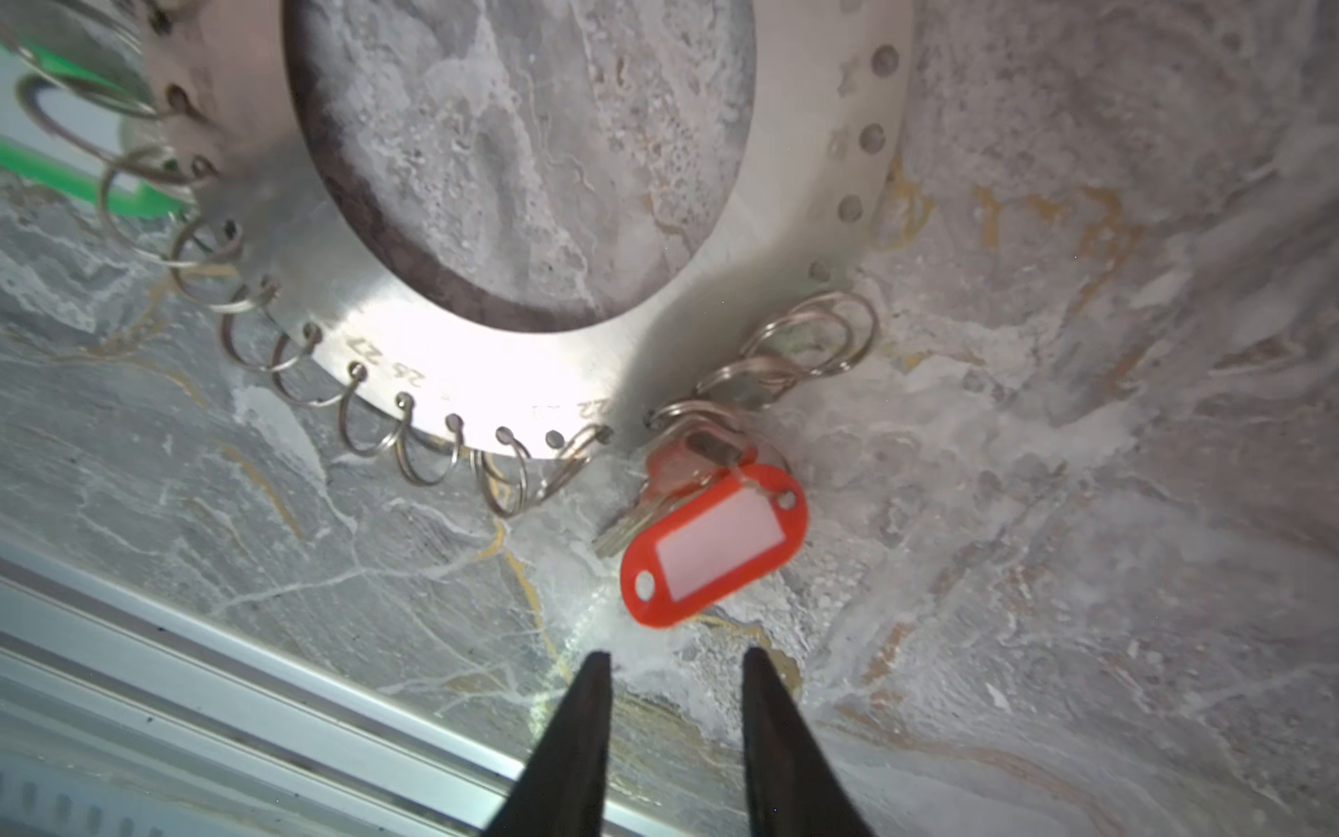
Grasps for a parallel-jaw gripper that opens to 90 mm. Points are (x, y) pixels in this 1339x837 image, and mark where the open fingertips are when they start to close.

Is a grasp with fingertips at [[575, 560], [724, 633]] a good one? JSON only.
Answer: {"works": false, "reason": "slips"}

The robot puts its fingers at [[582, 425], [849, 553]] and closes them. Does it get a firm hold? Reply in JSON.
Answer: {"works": true}

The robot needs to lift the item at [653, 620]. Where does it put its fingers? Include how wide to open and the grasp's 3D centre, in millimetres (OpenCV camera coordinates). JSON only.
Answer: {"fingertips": [[606, 461], [804, 554]], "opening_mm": 55, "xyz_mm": [9, 24, 116]}

